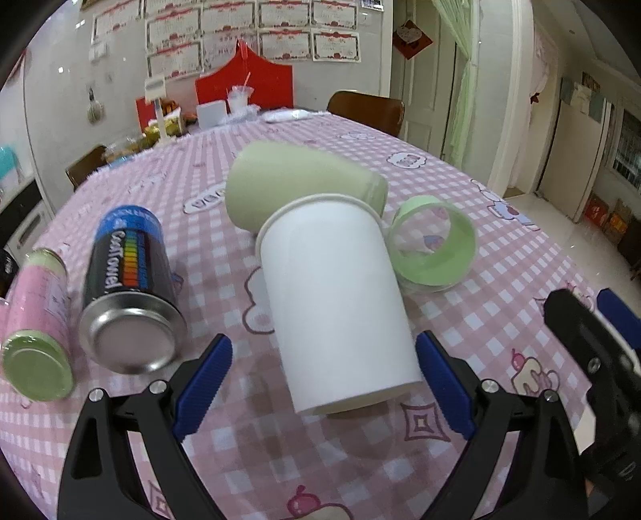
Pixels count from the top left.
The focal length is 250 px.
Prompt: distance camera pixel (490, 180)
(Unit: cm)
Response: Close to 160.4 centimetres.

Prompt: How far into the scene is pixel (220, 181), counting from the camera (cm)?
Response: The camera is 30.8 centimetres from pixel (220, 181).

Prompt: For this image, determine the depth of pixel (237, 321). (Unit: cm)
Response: 14.9 centimetres from the camera.

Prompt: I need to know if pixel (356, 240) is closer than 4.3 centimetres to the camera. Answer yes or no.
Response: No

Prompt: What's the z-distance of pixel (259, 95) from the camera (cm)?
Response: I'd estimate 82.2 centimetres.

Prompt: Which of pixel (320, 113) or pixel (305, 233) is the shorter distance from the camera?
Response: That's pixel (305, 233).

